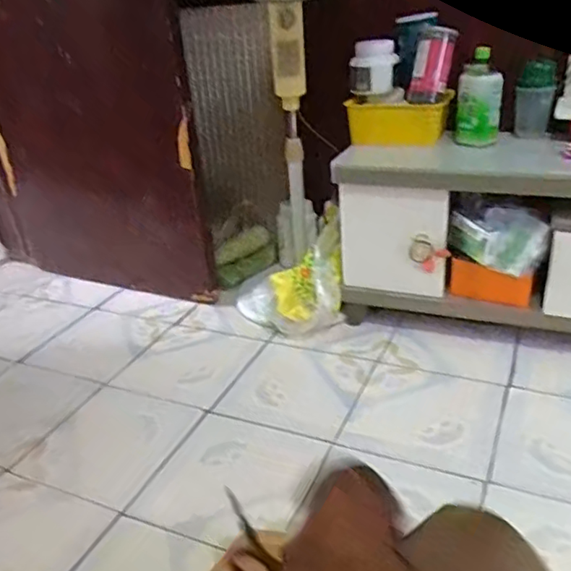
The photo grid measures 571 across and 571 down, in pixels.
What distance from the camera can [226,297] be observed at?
1.661m

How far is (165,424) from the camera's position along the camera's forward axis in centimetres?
121.2

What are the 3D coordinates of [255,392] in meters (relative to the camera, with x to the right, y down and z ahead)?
(-0.068, 0.242, 1.296)

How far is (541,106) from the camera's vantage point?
1288mm

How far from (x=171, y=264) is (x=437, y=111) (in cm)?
103.0

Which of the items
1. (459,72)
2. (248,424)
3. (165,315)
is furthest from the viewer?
(165,315)

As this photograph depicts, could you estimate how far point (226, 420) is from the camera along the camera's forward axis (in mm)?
1199

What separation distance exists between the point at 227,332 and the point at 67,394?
0.424 meters

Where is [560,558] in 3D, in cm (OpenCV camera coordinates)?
(41.0, 40.7, 85.0)

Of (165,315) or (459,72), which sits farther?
(165,315)

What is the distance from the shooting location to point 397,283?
4.592ft

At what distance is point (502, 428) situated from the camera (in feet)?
3.611

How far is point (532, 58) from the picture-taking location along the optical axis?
1261 mm

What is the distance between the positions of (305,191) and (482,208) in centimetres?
49.0

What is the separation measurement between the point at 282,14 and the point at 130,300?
906mm

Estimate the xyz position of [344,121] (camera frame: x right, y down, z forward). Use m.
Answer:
(0.146, -0.405, 1.411)

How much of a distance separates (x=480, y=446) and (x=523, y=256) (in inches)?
16.22

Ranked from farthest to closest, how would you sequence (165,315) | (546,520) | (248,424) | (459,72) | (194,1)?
(165,315) > (194,1) > (459,72) > (248,424) > (546,520)

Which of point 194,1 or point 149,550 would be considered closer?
point 149,550

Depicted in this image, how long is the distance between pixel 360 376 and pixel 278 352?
0.726 feet

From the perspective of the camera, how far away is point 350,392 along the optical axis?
1256 millimetres

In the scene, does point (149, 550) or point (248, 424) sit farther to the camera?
point (248, 424)

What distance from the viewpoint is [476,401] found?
1.179 meters
